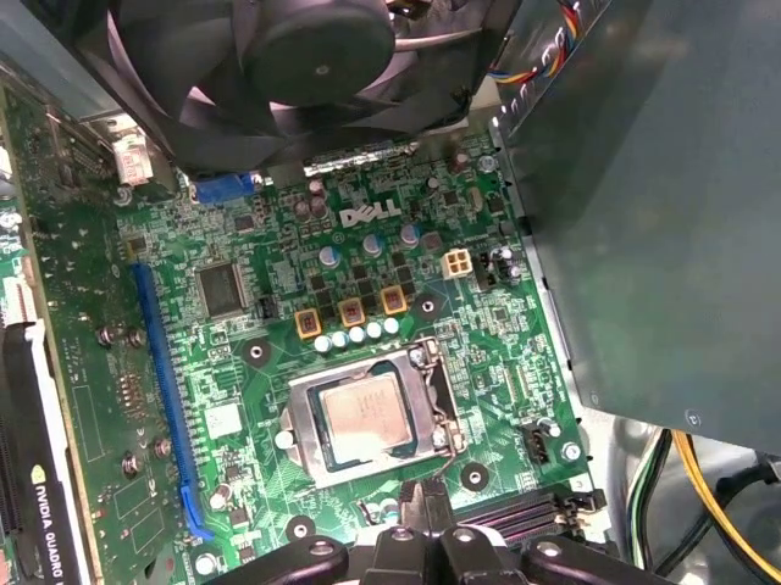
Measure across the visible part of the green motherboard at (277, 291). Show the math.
True size ≈ 17.9 cm
Endpoints: (51, 347), (520, 232)
Apparent size = sqrt((520 - 51)^2 + (347 - 232)^2) = 483 px
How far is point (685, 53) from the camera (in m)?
0.115
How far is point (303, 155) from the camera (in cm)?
16.4
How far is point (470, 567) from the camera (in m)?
0.090
